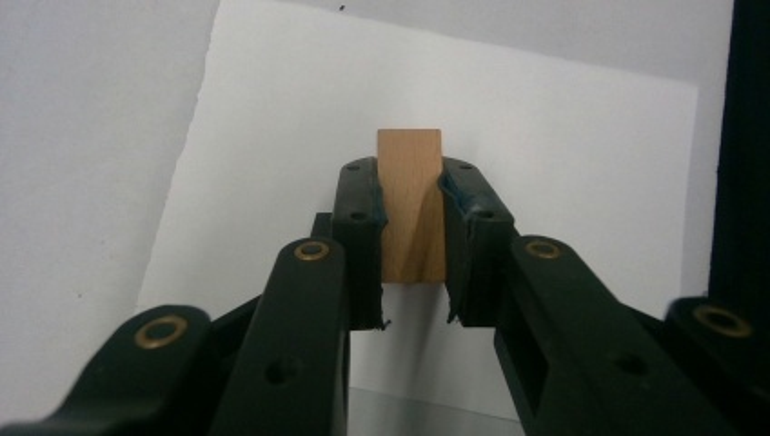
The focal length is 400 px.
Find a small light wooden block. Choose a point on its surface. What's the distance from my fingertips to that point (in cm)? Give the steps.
Where the fingertips would meet: at (402, 201), depth ~ 10.8 cm
Small light wooden block: at (413, 158), depth ~ 10.0 cm
Ahead = object depth - fingertip depth = 10.0 - 10.8 = -0.8 cm
Right of the fingertips ~ 0.2 cm
Down from the fingertips ~ -1.0 cm
Total distance = sqrt(ahead**2 + right**2 + down**2) = sqrt((-0.8)**2 + 0.2**2 + (-1.0)**2) = 1.3 cm
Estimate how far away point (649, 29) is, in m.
0.12
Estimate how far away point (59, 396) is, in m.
0.10
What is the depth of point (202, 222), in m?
0.11
